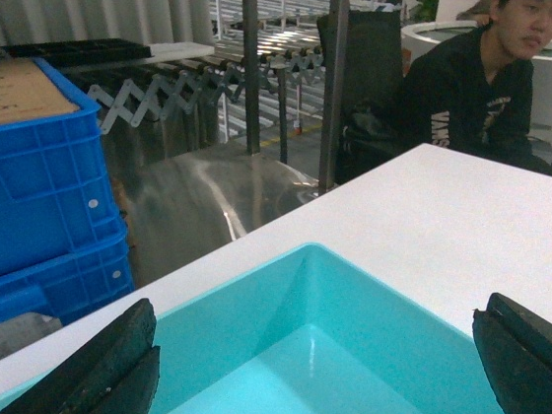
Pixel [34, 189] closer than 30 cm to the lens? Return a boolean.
false
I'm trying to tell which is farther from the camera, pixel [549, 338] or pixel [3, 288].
pixel [3, 288]
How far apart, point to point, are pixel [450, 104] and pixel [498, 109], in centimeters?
24.9 cm
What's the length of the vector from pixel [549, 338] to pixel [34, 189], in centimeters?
46.1 cm
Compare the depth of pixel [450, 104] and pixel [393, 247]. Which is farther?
pixel [450, 104]
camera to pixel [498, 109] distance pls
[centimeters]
126.9 cm
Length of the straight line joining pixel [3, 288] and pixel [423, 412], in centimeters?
43.9 cm
